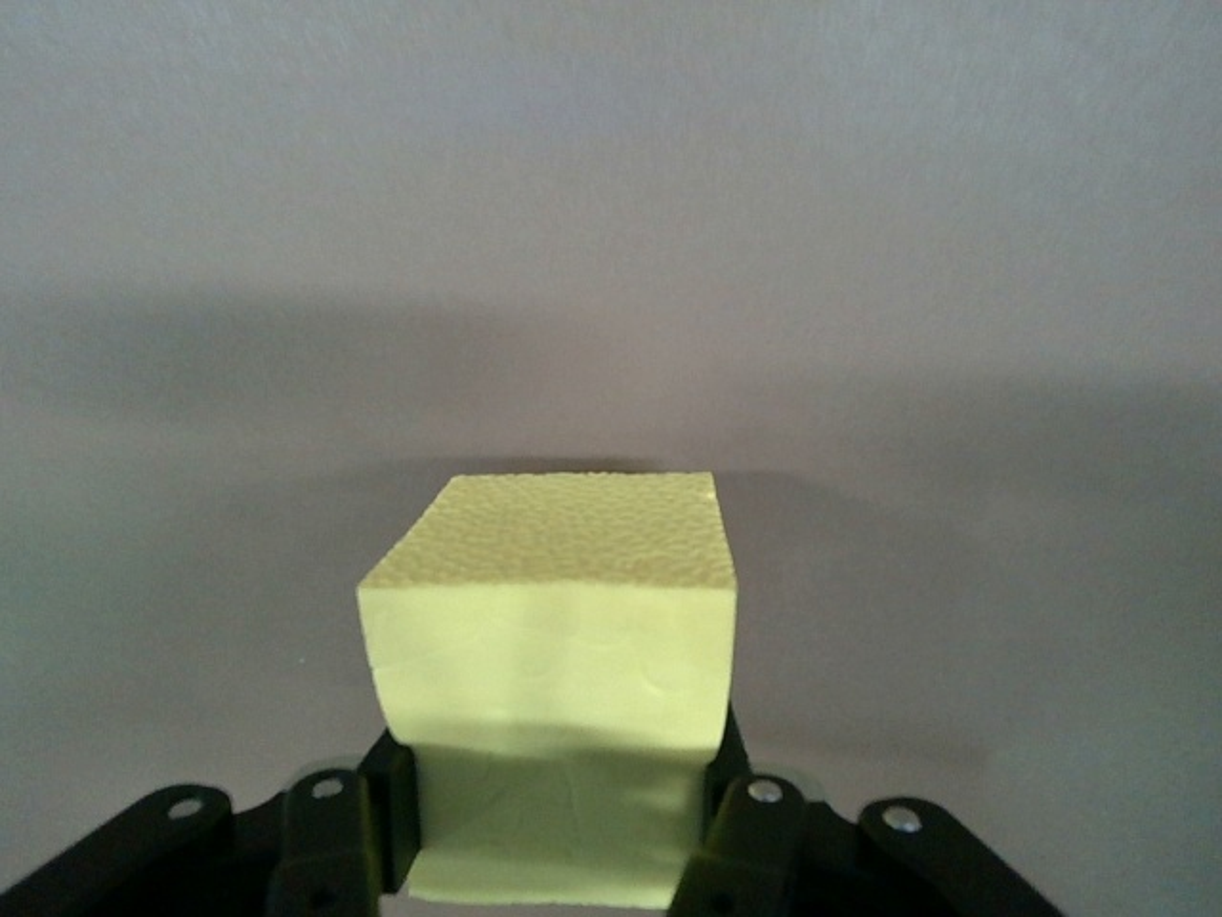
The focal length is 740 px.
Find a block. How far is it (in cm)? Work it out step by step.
Pixel: (548, 616)
Edge pixels: (377, 690), (728, 690)
Span in pixels = 728 - 377 = 351 px
Actual span ≈ 5.7 cm
Depth = focal length × actual span / span in pixels = 740 × 5.7 / 351 = 12.0 cm
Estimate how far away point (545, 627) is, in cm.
11.4
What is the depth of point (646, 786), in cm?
12.2
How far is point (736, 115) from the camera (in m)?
0.168
